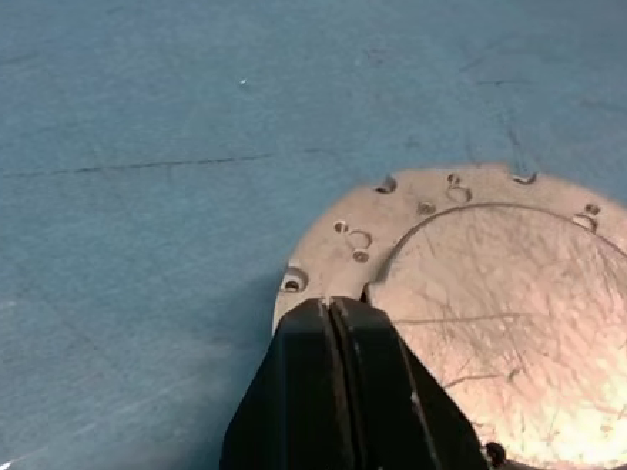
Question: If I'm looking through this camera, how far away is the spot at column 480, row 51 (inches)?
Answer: I'd say 9.3 inches.

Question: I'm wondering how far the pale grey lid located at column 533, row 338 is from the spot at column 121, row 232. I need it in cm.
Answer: roughly 9.3 centimeters

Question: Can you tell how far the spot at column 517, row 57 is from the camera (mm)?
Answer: 243 millimeters or so.

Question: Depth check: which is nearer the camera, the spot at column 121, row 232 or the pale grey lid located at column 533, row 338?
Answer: The pale grey lid located at column 533, row 338 sits closer.

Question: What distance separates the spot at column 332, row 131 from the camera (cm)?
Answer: Depth: 18.3 centimeters.

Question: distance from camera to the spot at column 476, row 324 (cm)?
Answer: I'd estimate 10.4 centimeters.

